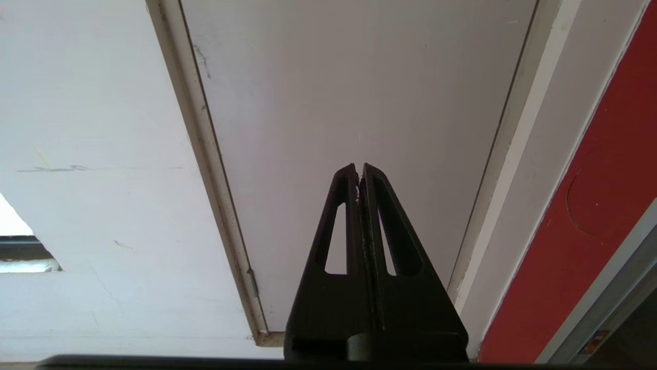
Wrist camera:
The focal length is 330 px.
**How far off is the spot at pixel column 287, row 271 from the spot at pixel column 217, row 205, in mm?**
I get 250 millimeters.

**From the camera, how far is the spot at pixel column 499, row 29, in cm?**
Roughly 48.1 centimeters.

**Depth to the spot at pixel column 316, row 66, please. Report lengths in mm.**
515 millimeters, roughly.

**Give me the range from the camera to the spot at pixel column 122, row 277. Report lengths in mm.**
Depth: 801 millimeters.

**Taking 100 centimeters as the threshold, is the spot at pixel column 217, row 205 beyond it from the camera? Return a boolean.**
false

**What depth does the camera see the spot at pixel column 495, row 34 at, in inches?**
19.0 inches or so.

